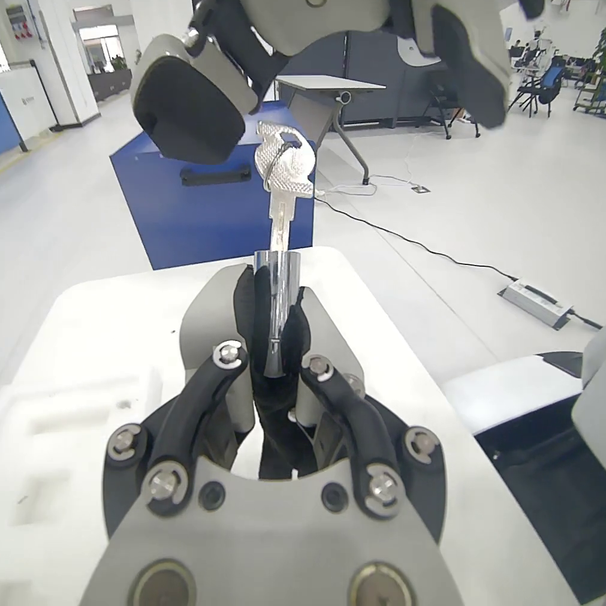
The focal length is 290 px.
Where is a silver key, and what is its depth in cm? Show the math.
Position in the image: (285, 169)
Edge pixels: (264, 185), (312, 185)
Size in pixels = 312 − 264 = 48 px
Physical size ≈ 1.9 cm
Depth = focal length × physical size / size in pixels = 290 × 1.9 / 48 = 11.5 cm
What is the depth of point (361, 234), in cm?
188.8
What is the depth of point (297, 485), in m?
0.061
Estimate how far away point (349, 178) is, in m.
2.676
